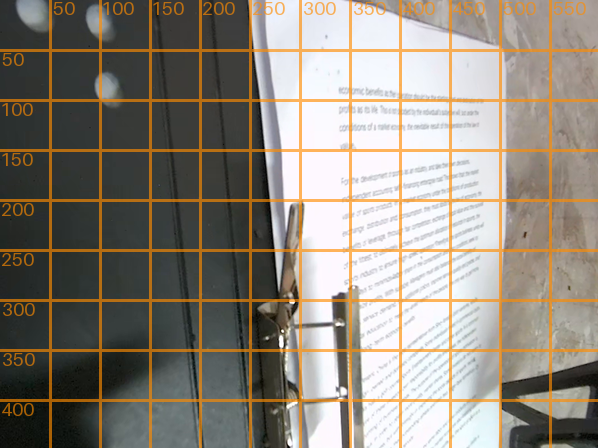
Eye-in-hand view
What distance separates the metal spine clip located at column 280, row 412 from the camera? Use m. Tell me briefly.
Looks like 0.132 metres.

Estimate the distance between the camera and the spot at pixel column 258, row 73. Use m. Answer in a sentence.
The camera is 0.132 metres from the spot at pixel column 258, row 73.

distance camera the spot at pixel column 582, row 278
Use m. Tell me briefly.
Roughly 0.512 metres.

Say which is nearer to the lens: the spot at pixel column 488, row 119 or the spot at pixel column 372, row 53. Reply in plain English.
The spot at pixel column 372, row 53, by the look of it.

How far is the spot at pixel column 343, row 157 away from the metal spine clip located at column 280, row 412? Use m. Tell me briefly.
I get 0.096 metres.

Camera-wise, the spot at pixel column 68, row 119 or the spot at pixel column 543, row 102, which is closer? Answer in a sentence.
The spot at pixel column 68, row 119 is closer to the camera.

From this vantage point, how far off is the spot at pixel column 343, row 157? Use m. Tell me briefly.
0.163 metres, roughly.

